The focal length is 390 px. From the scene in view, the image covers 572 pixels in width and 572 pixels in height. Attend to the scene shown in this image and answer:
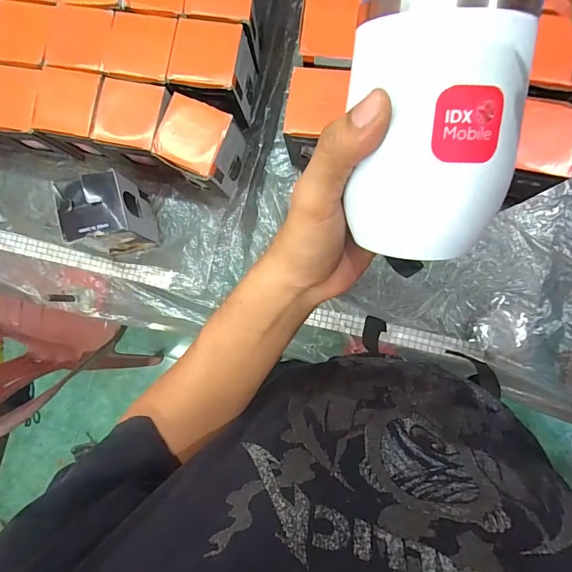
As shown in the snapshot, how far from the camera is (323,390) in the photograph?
13.24 inches

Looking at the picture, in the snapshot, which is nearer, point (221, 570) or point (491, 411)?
point (221, 570)

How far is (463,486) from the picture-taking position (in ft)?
0.835

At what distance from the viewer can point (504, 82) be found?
15.8cm

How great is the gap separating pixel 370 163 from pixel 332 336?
46.7cm

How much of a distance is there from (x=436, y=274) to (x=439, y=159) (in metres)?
0.475

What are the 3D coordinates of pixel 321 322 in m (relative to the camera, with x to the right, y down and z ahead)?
(0.056, 0.059, 0.623)

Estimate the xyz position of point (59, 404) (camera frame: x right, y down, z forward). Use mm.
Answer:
(-922, 484, 1591)

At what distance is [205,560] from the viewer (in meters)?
0.175

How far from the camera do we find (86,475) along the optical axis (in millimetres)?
251

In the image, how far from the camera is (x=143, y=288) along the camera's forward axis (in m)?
0.642

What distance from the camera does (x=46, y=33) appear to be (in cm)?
54.5

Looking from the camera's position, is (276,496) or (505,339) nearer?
(276,496)

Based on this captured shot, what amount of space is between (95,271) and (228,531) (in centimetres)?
56.8

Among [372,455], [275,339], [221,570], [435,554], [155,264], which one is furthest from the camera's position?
[155,264]

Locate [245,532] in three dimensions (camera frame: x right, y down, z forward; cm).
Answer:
(-1.9, 11.8, 18.7)

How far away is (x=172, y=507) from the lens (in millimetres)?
217

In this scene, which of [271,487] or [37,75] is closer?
[271,487]

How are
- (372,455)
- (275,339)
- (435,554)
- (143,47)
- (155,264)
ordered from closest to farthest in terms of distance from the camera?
(435,554) < (372,455) < (275,339) < (143,47) < (155,264)

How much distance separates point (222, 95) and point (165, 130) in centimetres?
9.2

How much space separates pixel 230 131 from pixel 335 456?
0.452 metres

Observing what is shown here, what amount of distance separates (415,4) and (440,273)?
0.487 metres

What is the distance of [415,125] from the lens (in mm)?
165
